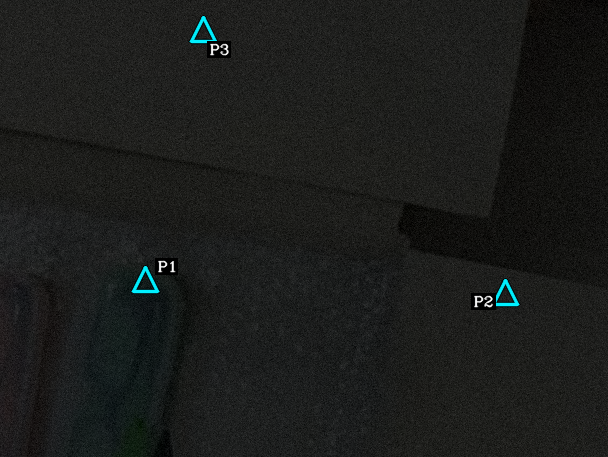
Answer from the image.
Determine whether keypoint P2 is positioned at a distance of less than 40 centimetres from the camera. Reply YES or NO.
YES
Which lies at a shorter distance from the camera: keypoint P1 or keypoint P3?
keypoint P3
